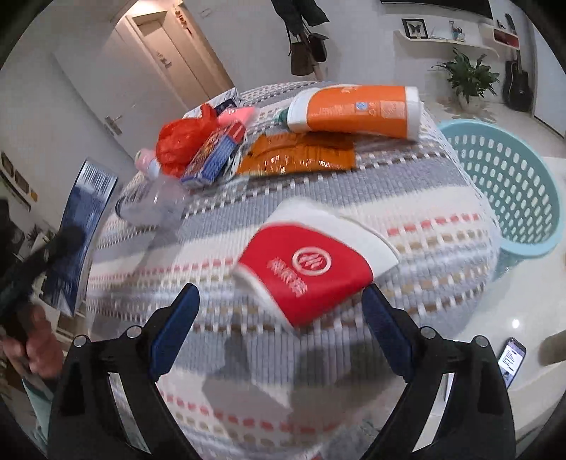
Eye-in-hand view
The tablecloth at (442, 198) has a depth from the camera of 0.131 m.
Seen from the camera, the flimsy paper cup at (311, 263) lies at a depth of 0.103 m.
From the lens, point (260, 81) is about 1.483 m away.
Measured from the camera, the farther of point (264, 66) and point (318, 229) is point (264, 66).
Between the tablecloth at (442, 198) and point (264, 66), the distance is 1.784 m.
